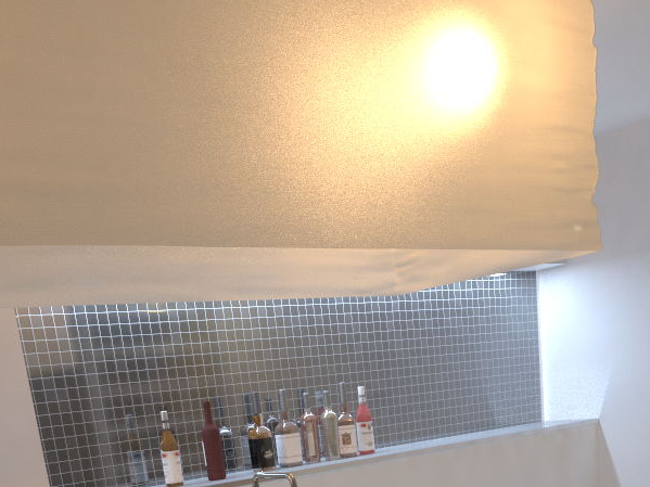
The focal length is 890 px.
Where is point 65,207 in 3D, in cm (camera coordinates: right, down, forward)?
(-24, -3, 93)

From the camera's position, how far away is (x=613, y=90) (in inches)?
102

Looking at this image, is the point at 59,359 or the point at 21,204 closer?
the point at 21,204

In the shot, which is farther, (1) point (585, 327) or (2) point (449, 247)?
(1) point (585, 327)

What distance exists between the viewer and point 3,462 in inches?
72.0

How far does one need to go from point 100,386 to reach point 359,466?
0.66 meters

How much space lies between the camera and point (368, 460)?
7.55 feet

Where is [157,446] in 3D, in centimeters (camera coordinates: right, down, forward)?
(-41, 45, 218)

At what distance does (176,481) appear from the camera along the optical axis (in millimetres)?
2073

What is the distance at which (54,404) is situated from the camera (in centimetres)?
205

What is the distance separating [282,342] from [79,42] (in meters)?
1.55

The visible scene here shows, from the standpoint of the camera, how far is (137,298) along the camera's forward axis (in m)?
1.44

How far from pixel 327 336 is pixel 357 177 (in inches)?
56.6

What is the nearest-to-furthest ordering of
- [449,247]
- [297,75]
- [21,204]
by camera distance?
1. [21,204]
2. [297,75]
3. [449,247]

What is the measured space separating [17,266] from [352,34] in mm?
530

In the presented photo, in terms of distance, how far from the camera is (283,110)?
1.11m

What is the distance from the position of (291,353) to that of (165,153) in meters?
1.52

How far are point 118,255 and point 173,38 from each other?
18.6 inches

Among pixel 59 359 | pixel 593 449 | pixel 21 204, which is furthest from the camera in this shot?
pixel 593 449

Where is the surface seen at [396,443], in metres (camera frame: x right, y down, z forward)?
(0.21, 0.53, 2.66)

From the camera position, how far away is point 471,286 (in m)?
2.95

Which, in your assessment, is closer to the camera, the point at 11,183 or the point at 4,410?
the point at 11,183

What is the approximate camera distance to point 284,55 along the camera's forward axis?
44.1 inches
